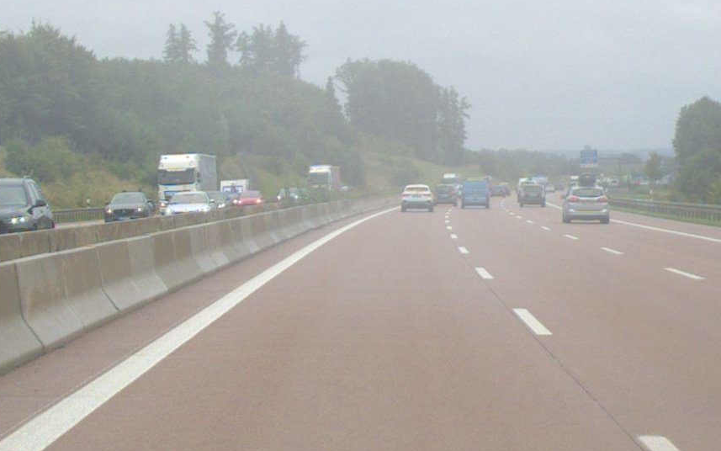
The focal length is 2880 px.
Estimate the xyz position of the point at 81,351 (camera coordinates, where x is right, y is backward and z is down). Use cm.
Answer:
(-243, -2508, 108)

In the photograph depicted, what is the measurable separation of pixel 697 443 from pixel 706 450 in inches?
18.4

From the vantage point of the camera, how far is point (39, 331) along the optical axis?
23.9 metres

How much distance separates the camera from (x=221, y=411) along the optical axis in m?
18.8

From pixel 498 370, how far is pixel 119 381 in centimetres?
330

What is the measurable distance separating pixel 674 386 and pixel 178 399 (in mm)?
3975

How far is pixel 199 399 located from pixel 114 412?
116 cm

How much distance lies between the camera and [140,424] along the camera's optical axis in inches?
700

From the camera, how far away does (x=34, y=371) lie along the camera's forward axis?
74.1 ft

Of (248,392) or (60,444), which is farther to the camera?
(248,392)

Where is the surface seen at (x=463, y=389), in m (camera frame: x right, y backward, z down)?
(0.75, -20.89, 1.18)

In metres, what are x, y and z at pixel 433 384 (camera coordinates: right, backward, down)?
(0.54, -21.51, 1.17)

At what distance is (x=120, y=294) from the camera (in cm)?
3092

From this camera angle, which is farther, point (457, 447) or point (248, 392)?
point (248, 392)

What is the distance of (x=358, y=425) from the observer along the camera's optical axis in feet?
59.1

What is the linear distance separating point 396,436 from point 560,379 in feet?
16.4

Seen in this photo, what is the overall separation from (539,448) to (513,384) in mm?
5080

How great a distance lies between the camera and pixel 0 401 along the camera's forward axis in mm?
19385

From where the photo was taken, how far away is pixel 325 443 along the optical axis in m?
16.7

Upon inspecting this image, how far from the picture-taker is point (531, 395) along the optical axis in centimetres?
2030
